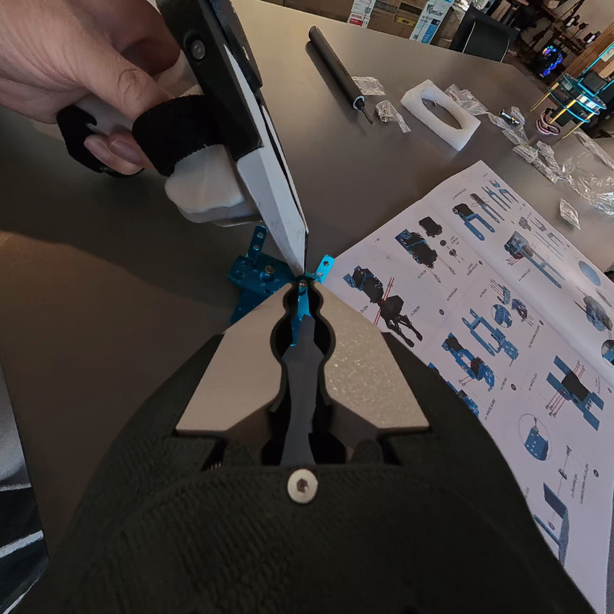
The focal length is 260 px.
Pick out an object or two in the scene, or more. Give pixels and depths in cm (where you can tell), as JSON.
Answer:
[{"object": "black screwdriver", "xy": [335, 66], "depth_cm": 34.0}, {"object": "white foam block", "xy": [442, 113]}]

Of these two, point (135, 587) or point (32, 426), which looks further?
point (32, 426)

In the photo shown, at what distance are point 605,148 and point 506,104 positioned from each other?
102.37 inches

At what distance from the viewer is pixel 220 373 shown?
0.079m

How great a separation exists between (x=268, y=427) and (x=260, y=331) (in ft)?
0.118

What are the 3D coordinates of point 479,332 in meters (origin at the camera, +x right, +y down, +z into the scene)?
(0.156, 0.023, 0.233)

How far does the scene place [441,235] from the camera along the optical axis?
0.273 metres

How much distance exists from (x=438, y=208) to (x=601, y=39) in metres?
4.054

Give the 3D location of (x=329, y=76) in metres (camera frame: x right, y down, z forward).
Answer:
(0.031, -0.312, 0.349)

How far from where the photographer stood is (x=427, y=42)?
3023 mm

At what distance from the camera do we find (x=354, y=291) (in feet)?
0.675

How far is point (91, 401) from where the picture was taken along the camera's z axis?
12.3 centimetres

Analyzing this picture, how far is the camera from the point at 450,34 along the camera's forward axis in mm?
3110

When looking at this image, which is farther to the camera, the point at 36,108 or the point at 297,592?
the point at 36,108

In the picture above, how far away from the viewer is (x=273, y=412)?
0.228 feet

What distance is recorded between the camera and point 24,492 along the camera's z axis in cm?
15.5

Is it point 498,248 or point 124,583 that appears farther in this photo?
point 498,248

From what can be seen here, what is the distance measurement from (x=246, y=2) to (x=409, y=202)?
1.220 ft
